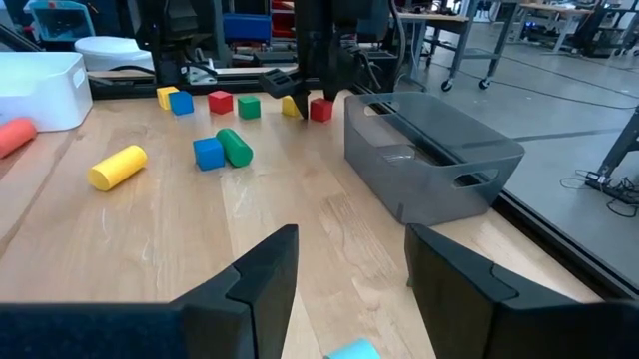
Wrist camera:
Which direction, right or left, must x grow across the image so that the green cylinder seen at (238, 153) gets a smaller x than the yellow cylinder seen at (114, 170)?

Left.

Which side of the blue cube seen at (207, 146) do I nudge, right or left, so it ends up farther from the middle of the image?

Right.

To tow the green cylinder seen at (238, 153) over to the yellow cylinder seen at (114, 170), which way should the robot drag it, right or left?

Left.

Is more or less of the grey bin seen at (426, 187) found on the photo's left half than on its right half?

Less.

